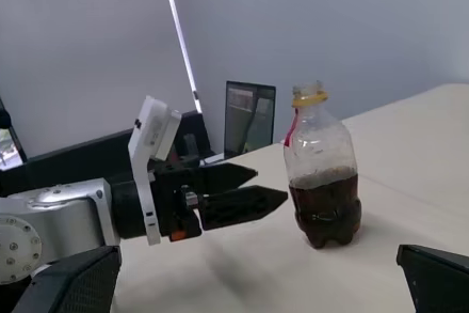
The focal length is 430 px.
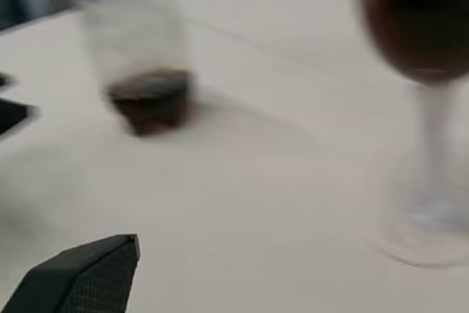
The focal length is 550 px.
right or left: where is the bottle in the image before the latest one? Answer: right
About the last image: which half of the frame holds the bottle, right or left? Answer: left
